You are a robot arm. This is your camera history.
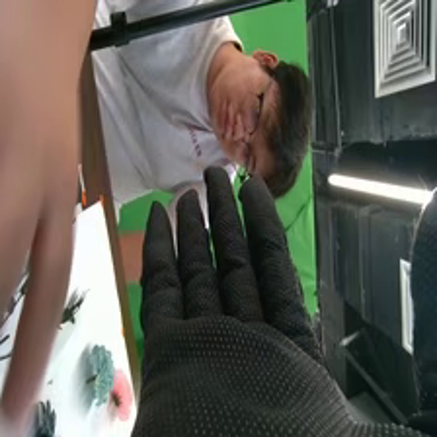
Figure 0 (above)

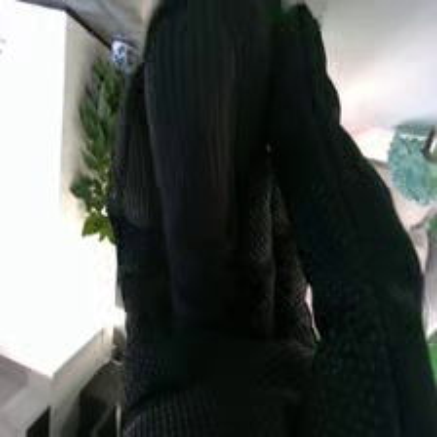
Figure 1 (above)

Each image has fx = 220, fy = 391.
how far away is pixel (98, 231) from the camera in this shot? 244 cm
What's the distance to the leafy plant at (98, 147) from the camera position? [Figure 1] 237 cm
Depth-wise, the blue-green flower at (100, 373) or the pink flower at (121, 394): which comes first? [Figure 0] the blue-green flower
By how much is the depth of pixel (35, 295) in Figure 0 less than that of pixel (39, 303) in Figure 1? 210 cm
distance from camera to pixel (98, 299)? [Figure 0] 34 cm
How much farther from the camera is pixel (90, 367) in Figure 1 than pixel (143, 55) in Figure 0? 206 cm
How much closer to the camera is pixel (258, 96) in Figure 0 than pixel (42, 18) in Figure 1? 156 cm
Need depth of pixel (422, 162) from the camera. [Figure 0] 165 cm
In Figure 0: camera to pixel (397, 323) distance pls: 181 cm
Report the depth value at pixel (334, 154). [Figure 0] 234 cm
